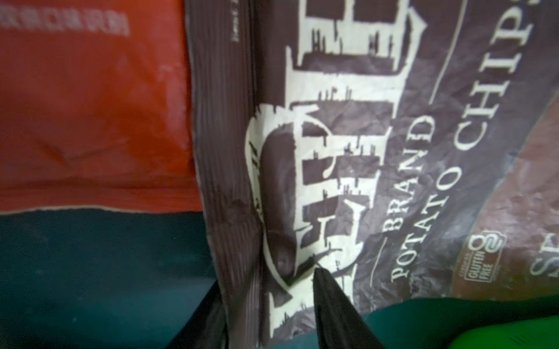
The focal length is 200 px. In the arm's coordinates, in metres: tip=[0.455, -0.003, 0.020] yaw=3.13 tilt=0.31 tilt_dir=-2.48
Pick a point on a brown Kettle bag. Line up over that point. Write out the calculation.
Brown Kettle bag: pixel (394, 151)
Going straight down, the gripper lands at: (276, 279)
Gap right in the picture ≈ 0.043 m
Gap up in the picture ≈ 0.061 m
Picture right, in the arm's axes = (cos(yaw), sin(yaw)) = (cos(3.13), sin(3.13)) = (-1.000, 0.012)
Picture up, in the arm's axes = (-sin(yaw), cos(yaw)) = (-0.012, -1.000)
Move = gap right * picture right + gap up * picture up = 0.043 * (-1.000, 0.012) + 0.061 * (-0.012, -1.000) = (-0.044, -0.060) m
Goal = tip + move = (0.455, -0.003) + (-0.044, -0.060) = (0.411, -0.063) m
Length of the move = sqrt((-0.044)^2 + (-0.060)^2) = 0.074 m
Lined up already (within 0.02 m)? 0.074 >= 0.02, so no
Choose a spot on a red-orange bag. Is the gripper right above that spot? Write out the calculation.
Red-orange bag: pixel (91, 105)
Going straight down, the gripper lands at: (276, 279)
Gap right in the picture ≈ -0.051 m
Gap up in the picture ≈ 0.076 m
Picture right, in the arm's axes = (cos(yaw), sin(yaw)) = (cos(3.13), sin(3.13)) = (-1.000, 0.012)
Picture up, in the arm's axes = (-sin(yaw), cos(yaw)) = (-0.012, -1.000)
Move = gap right * picture right + gap up * picture up = -0.051 * (-1.000, 0.012) + 0.076 * (-0.012, -1.000) = (0.050, -0.077) m
Goal = tip + move = (0.455, -0.003) + (0.050, -0.077) = (0.505, -0.080) m
Length of the move = sqrt(0.050^2 + (-0.077)^2) = 0.092 m
Lined up (within 0.02 m)? 0.092 >= 0.02, so no
